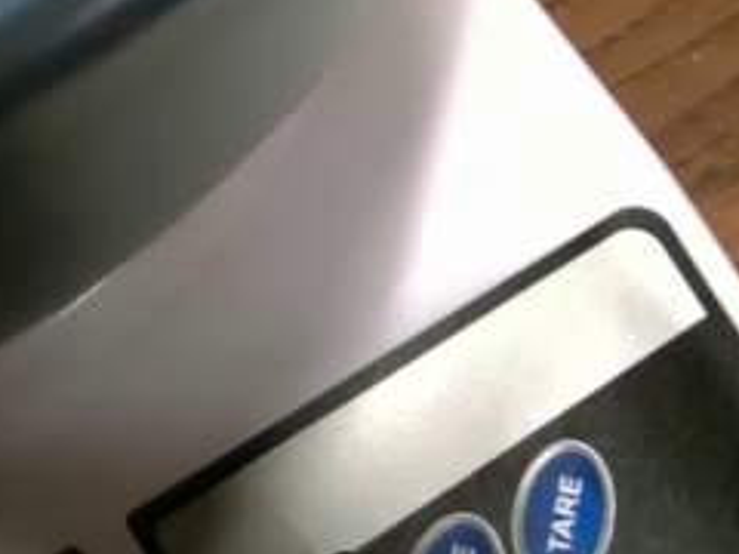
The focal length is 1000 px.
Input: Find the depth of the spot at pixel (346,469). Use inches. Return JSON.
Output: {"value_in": 4.1}
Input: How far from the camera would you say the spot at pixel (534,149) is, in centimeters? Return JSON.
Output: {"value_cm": 11.8}
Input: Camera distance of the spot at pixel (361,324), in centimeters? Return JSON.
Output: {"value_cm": 10.8}
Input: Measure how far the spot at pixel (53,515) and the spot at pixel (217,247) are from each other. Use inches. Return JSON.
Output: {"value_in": 1.3}
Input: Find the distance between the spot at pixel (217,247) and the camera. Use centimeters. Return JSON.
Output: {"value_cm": 10.9}
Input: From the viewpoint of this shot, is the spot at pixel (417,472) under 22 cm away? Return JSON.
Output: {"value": true}
